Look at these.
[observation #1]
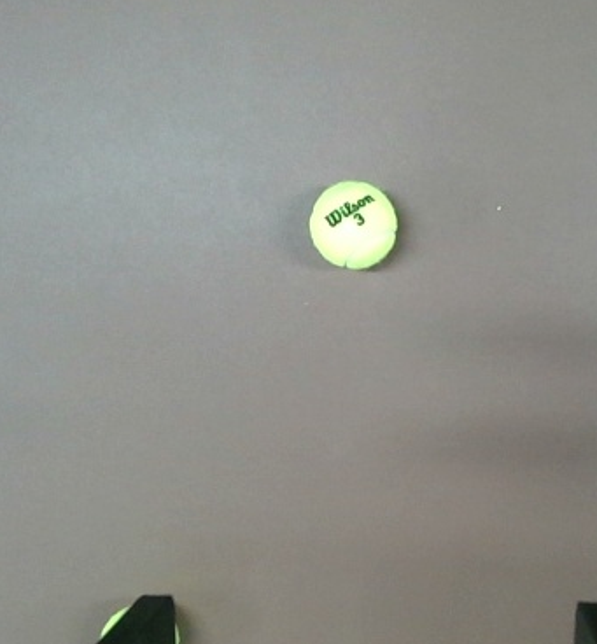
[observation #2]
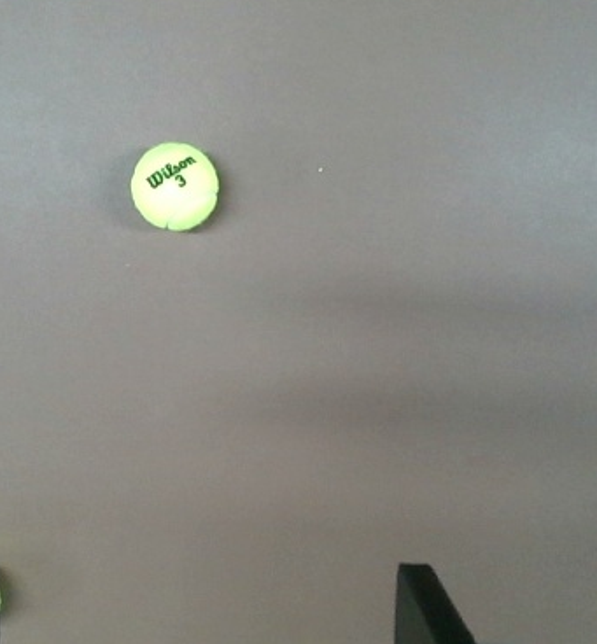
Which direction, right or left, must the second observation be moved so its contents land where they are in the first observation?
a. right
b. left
a

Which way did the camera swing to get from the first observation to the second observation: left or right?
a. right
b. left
a

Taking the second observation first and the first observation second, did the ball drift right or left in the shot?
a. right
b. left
a

